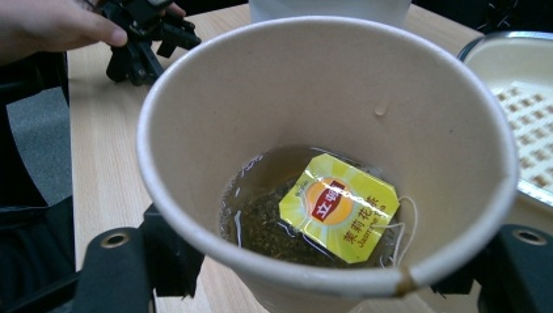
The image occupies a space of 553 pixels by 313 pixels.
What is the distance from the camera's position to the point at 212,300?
7.62 inches

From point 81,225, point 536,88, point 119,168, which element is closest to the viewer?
point 536,88

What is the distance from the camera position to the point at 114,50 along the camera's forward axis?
1.052 ft

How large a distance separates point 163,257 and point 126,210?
0.204 metres

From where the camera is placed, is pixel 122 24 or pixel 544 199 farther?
pixel 122 24

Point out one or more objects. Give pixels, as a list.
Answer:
- teabag (338,212)

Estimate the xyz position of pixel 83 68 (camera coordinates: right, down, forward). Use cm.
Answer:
(-27.7, -12.6, 40.5)

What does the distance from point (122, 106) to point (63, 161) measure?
1123mm

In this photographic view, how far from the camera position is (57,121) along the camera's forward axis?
4.515 feet

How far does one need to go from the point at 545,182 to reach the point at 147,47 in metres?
0.348

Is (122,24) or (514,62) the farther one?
(122,24)

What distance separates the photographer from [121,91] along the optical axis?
36.5cm

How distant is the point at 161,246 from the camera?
0.068 m

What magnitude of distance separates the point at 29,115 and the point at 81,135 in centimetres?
149.6

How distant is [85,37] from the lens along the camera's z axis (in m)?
0.303

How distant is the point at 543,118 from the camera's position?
6.03 inches

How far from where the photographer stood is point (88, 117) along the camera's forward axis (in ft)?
1.085

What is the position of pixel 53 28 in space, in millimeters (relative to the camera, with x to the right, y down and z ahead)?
(-228, -131, 289)
